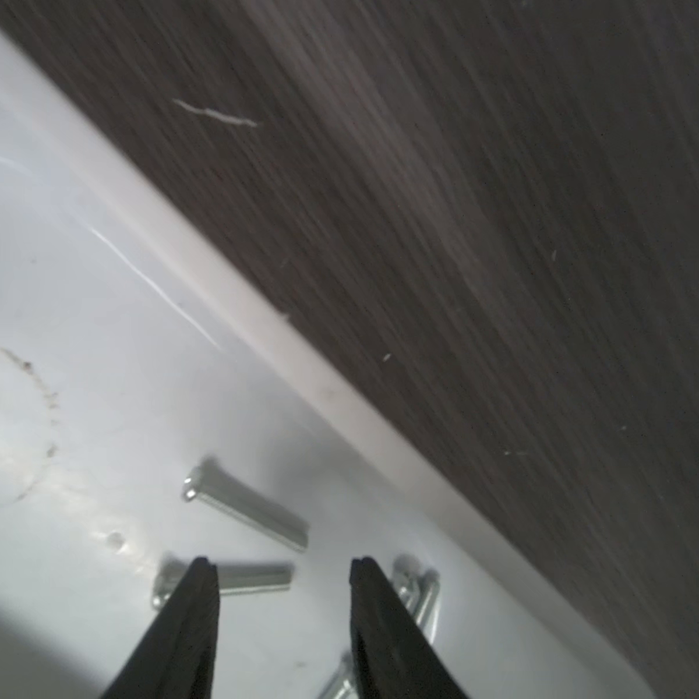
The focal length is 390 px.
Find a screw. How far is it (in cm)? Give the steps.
Location: (208, 484)
Edge pixels: (188, 475), (307, 528)
Apparent size = √((307 - 188)² + (528 - 475)²) = 130 px
Real size ≈ 4.3 cm
Distance from the camera = focal length · real size / apparent size = 390 · 4.3 / 130 = 12.9 cm
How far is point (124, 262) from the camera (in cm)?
11.0
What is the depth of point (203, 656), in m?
0.074
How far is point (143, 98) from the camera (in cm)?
10.5
